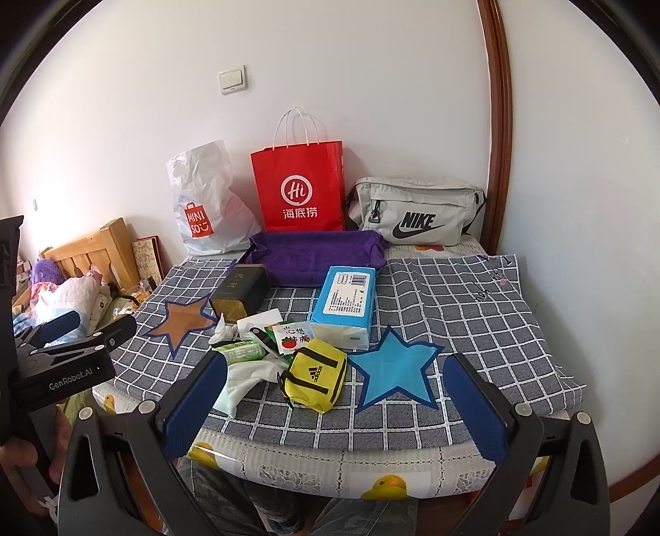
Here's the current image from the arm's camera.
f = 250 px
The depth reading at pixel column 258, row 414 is 311 millimetres.
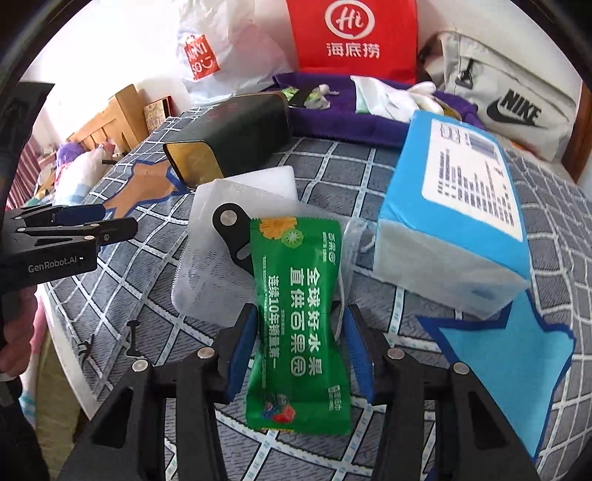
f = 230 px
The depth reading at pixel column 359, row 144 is 226 millimetres.
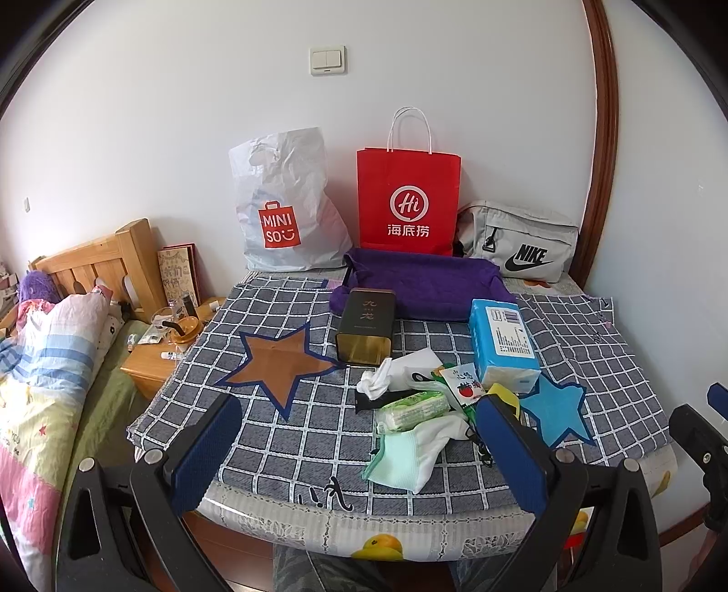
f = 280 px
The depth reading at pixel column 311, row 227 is 551 millimetres.
